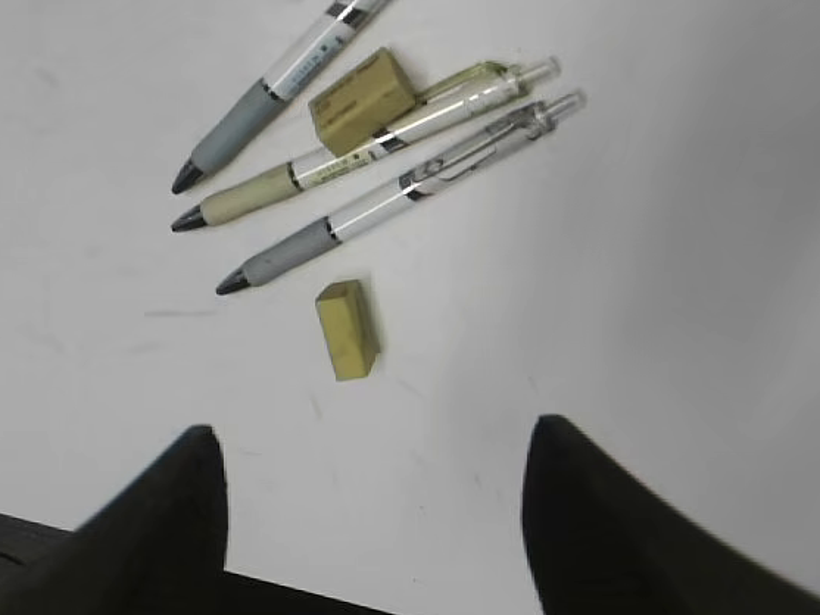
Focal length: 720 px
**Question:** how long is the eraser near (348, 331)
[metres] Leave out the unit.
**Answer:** 0.036

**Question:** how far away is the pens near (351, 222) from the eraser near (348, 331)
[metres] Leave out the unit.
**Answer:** 0.039

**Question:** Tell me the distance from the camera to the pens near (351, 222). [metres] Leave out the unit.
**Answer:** 0.259

